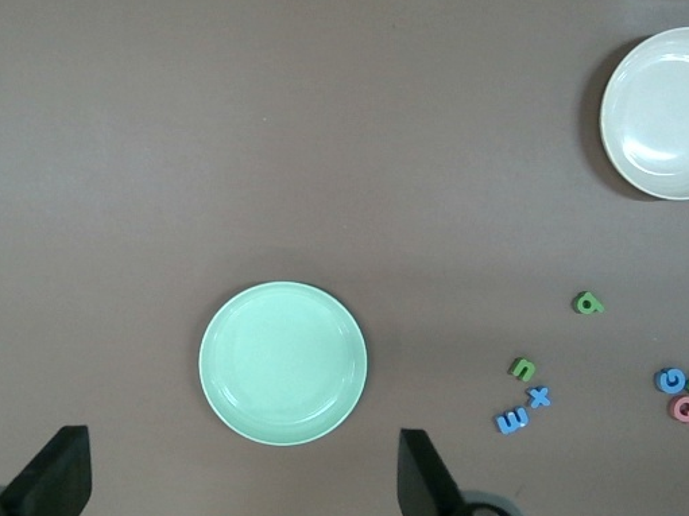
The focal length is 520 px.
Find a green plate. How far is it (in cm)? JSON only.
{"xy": [282, 348], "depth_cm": 64.1}
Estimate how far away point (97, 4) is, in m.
0.605
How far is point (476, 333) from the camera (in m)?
0.649
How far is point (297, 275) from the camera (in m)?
0.639
